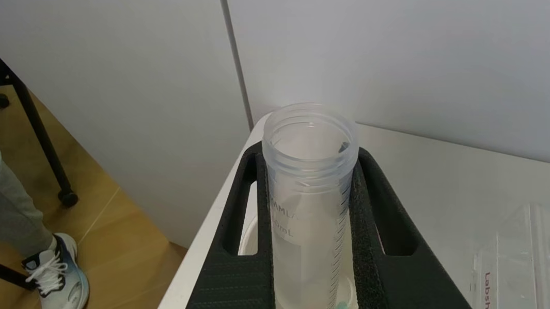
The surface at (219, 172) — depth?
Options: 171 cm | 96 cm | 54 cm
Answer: 54 cm
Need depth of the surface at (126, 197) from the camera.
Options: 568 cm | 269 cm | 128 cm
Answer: 128 cm
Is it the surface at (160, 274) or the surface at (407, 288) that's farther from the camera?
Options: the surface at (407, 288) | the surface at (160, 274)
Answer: the surface at (160, 274)
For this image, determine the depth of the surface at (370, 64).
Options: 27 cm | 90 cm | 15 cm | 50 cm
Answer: 27 cm
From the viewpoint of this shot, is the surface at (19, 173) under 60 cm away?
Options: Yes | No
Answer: No
